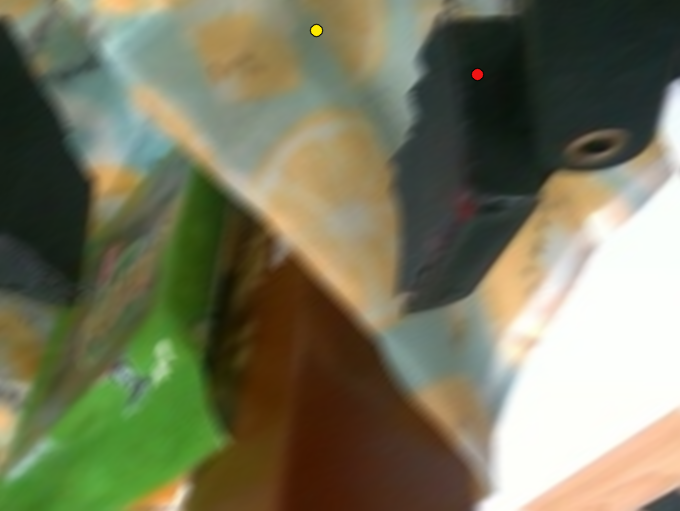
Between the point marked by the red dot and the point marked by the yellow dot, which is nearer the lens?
The point marked by the red dot is closer to the camera.
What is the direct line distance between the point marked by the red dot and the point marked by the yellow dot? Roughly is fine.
9 cm
